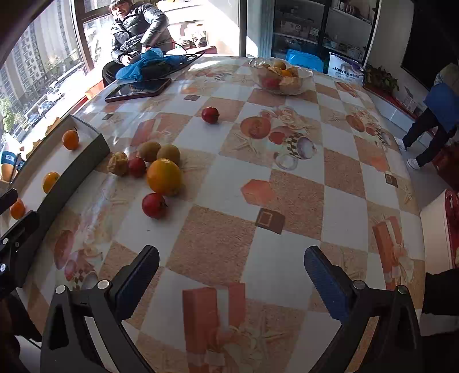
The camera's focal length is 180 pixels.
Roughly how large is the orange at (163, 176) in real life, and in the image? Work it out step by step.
Physical size ~ 3.3 cm
Edge pixels: (160, 194), (168, 159)
Apparent size = sqrt((168 - 160)**2 + (194 - 159)**2) = 36 px
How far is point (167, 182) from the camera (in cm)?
15.1
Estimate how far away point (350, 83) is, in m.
0.358
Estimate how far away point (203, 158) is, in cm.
19.5
